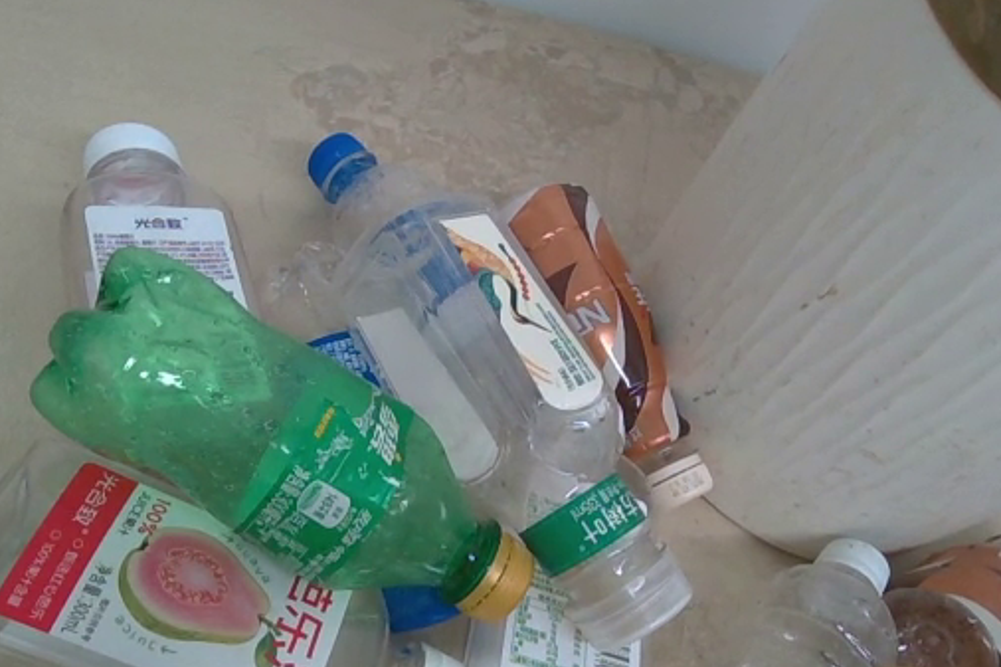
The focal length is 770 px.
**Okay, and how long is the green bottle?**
Looks like 5.3 inches.

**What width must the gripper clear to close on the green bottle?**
Probably around 2.2 inches.

